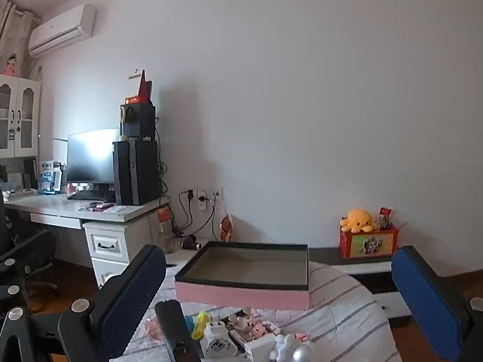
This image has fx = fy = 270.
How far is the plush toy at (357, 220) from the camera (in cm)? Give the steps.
Real size: about 18.9 cm
Endpoints: (339, 222), (372, 219)
Apparent size = sqrt((372 - 339)^2 + (222 - 219)^2) = 33 px
Distance = focal length * real size / apparent size = 270 * 18.9 / 33 = 154.6 cm
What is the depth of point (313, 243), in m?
1.643
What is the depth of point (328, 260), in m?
1.423
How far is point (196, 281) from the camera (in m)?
0.499
